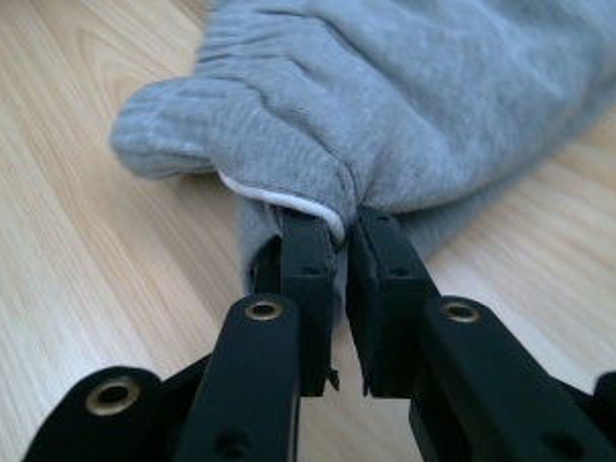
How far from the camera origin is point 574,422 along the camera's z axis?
0.050 m

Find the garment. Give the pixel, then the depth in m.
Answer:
(419,84), 0.144 m

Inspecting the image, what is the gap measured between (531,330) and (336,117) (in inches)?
3.25

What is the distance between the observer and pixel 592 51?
0.161 meters

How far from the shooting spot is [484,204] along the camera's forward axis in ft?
0.467

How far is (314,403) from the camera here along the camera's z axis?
0.389 ft

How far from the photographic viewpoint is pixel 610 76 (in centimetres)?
17.0

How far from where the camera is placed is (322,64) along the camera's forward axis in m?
0.147

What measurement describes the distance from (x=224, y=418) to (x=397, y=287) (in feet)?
0.120

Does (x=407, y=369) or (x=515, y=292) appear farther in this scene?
(x=515, y=292)

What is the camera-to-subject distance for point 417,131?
135 mm

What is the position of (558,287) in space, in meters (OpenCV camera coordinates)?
(0.075, 0.017, 0.133)

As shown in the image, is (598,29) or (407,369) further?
(598,29)

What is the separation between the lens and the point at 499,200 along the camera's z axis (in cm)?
14.6

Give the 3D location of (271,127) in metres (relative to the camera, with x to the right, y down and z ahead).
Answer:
(-0.010, -0.028, 0.119)

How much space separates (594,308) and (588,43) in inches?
3.88

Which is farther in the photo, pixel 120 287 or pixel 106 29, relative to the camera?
pixel 106 29

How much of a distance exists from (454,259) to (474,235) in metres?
0.011
